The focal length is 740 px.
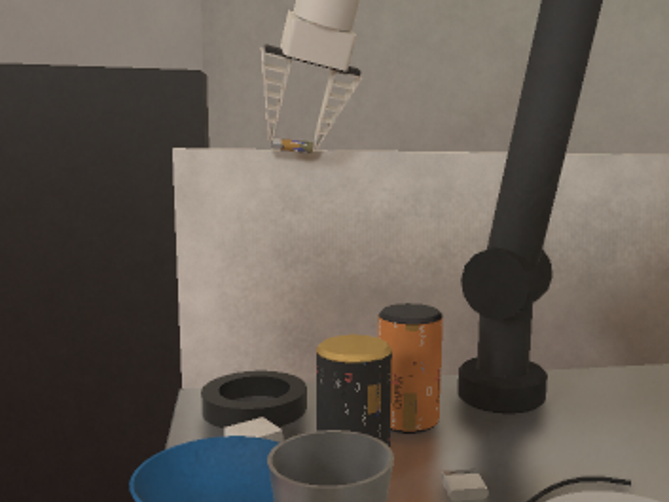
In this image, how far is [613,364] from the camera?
1.101m

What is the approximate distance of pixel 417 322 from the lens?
2.379 ft

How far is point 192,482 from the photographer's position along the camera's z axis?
0.638 meters

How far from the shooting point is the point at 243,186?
3.249 ft
